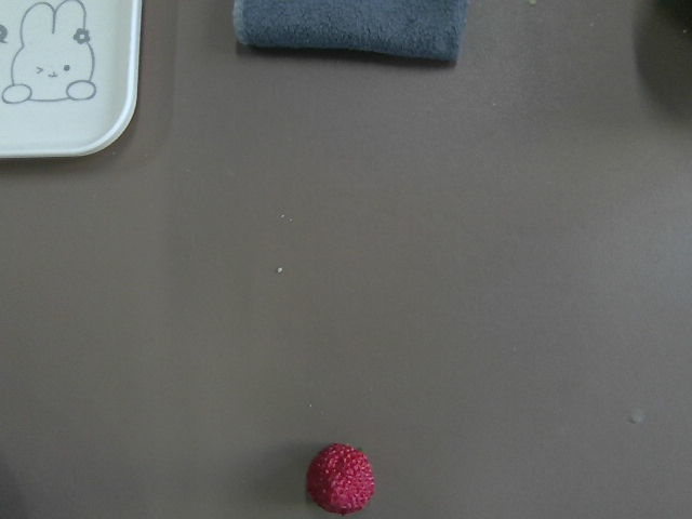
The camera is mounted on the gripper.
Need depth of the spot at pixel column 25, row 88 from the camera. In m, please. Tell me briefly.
Looks like 0.298 metres.
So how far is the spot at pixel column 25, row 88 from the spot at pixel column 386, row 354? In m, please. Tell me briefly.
Estimated: 0.265 metres.
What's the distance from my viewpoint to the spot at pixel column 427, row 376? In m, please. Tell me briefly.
0.263 metres or so.
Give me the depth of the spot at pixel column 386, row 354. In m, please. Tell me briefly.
Roughly 0.266 metres.
